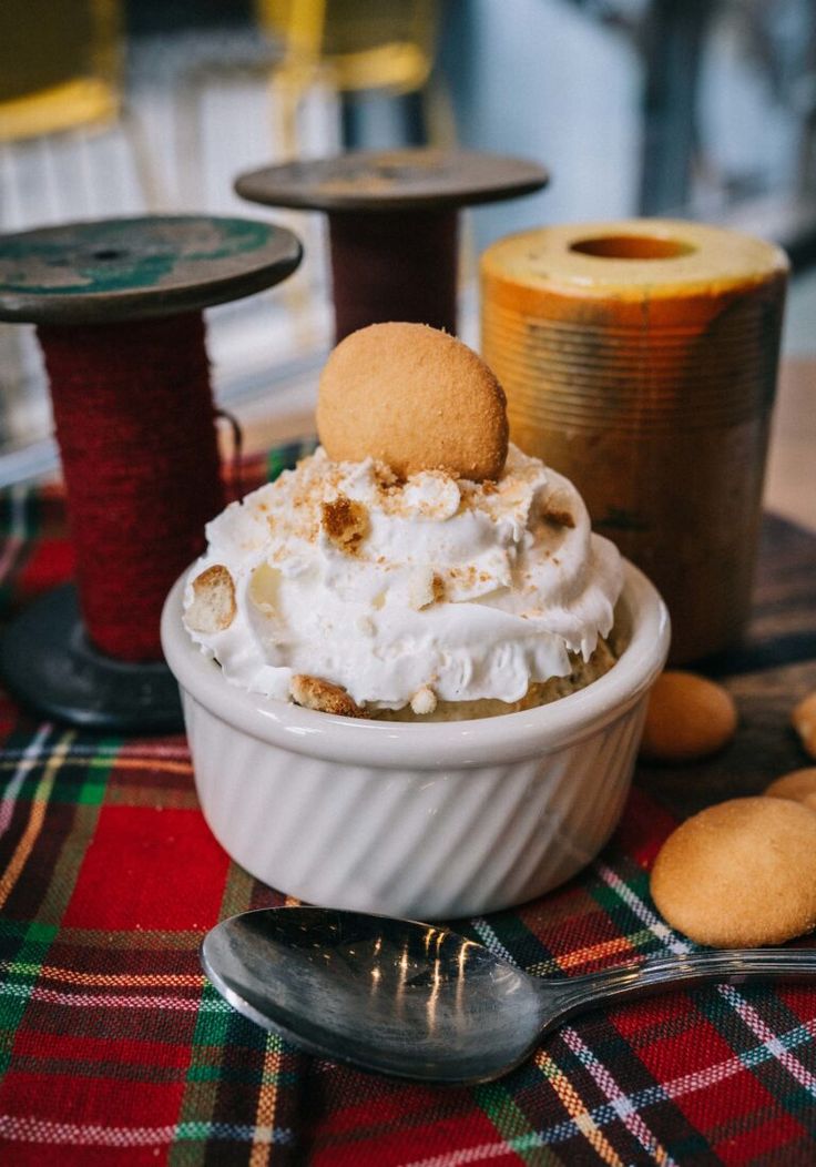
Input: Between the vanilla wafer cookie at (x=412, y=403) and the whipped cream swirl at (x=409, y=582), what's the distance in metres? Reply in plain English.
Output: Roughly 0.040m.
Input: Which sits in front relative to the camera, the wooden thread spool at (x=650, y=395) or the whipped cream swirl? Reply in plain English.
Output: The whipped cream swirl is the nearer one.
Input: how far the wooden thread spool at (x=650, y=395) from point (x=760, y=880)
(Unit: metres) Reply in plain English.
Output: I get 0.125m.
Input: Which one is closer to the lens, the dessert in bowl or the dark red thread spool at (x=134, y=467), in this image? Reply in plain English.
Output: It looks like the dessert in bowl is nearer.
